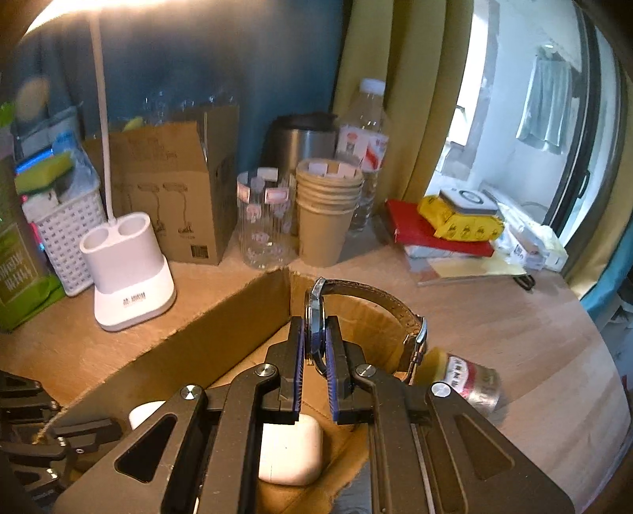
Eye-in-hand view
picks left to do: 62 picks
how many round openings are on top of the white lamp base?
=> there are two round openings.
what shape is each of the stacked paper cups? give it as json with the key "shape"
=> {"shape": "tapered cylinder"}
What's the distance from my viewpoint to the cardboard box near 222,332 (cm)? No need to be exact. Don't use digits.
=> sixteen centimetres
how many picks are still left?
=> 62 picks
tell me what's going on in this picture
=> a black gripper is holding a watch over an open cardboard box on a wooden table, with cups, a water bottle, a lamp and other clutter around it.
